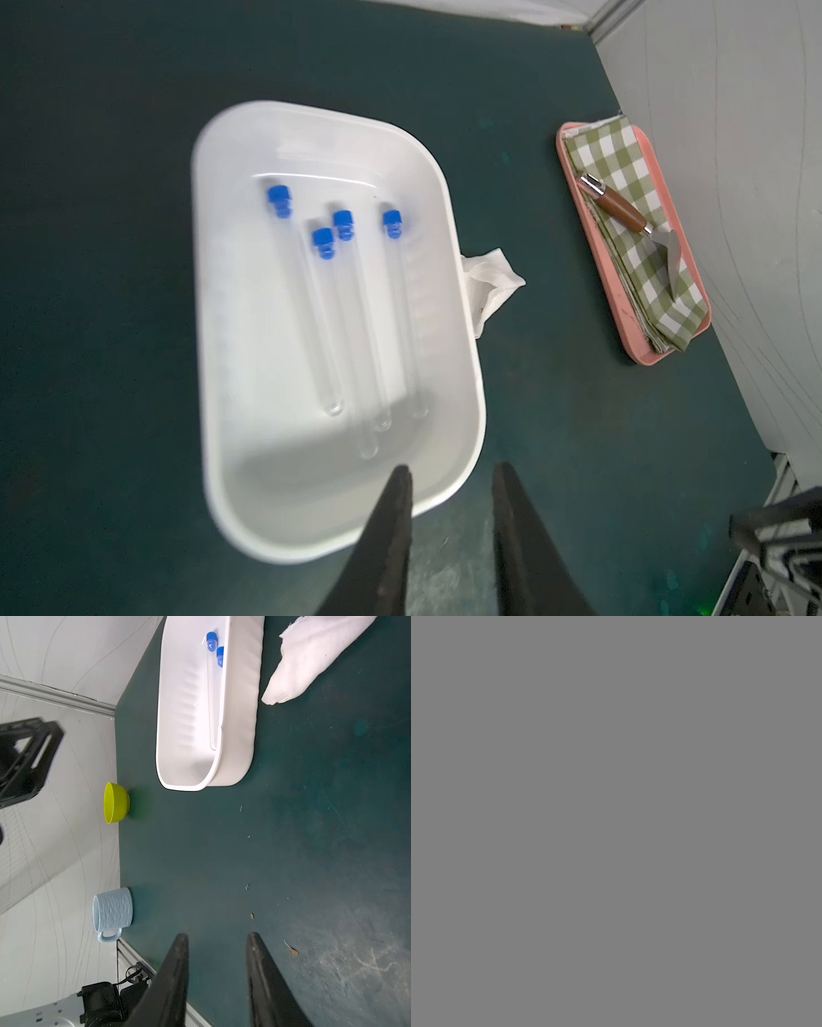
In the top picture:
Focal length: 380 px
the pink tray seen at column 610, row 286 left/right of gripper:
right
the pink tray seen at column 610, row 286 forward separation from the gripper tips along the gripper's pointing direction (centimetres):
33.5
